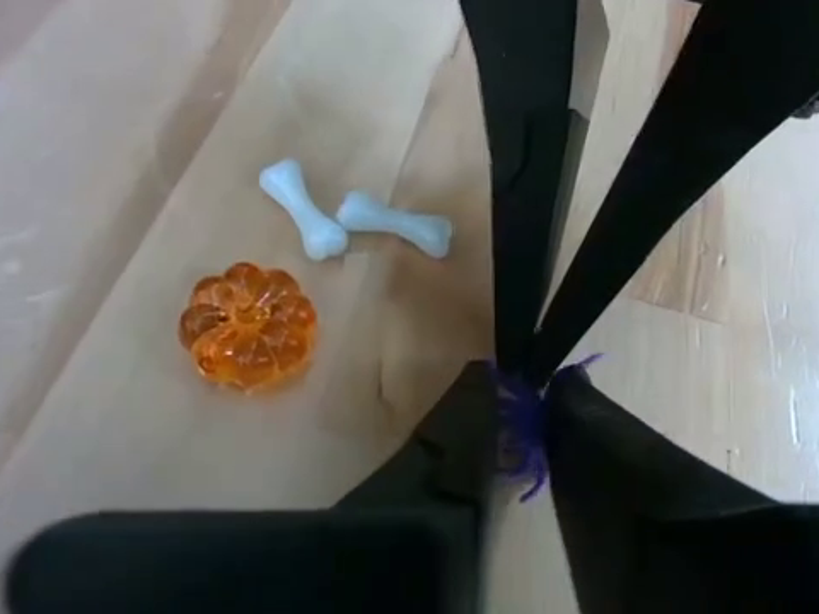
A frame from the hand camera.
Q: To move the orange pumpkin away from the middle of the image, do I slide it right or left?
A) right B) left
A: B)
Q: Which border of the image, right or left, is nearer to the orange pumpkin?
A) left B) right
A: A)
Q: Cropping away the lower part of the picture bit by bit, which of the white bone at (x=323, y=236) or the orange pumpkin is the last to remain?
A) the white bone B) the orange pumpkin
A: A)
